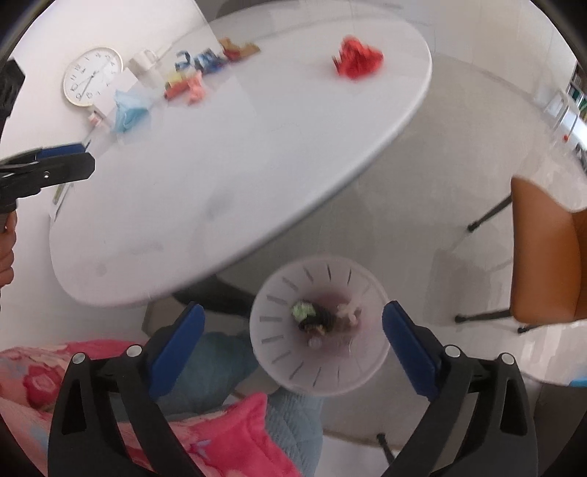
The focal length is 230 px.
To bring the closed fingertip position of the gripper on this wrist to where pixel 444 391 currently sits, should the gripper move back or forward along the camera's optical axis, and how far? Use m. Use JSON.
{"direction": "back", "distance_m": 0.085}

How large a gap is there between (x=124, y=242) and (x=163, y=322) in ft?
3.458

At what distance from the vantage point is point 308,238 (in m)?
0.980

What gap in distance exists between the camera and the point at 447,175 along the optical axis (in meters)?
0.913

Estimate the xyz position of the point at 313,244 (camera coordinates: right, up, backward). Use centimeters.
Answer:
(9.1, -0.6, -96.8)

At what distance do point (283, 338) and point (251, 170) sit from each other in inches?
15.11

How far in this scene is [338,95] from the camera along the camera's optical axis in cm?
22.6

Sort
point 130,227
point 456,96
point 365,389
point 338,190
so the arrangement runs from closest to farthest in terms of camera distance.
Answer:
1. point 338,190
2. point 130,227
3. point 365,389
4. point 456,96

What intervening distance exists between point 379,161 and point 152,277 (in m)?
1.085

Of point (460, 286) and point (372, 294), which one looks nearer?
point (372, 294)

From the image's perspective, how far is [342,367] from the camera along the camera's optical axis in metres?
0.413

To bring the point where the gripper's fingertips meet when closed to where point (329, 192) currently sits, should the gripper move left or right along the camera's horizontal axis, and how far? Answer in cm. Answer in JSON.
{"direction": "right", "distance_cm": 3.1}

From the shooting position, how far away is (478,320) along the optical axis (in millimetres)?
563

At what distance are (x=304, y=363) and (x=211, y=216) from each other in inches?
15.27

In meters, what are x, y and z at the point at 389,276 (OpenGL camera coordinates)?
(0.397, -0.138, -0.854)

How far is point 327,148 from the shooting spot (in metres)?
0.203

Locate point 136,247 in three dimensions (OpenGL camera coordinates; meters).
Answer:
(-0.191, -0.006, -0.229)

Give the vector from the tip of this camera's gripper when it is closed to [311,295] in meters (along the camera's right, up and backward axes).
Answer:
(0.046, -0.095, -0.418)

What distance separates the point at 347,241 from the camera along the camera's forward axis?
937 millimetres

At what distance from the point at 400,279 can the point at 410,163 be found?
1.936 ft

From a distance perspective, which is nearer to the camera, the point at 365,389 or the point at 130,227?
the point at 130,227

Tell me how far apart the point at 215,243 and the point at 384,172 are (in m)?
1.006

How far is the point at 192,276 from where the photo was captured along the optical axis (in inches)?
7.68

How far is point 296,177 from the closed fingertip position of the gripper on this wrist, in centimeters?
12.0

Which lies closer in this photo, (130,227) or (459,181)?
(130,227)

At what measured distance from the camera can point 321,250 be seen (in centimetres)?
95.1

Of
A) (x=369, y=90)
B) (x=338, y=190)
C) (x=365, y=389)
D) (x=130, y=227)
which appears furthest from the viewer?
(x=365, y=389)
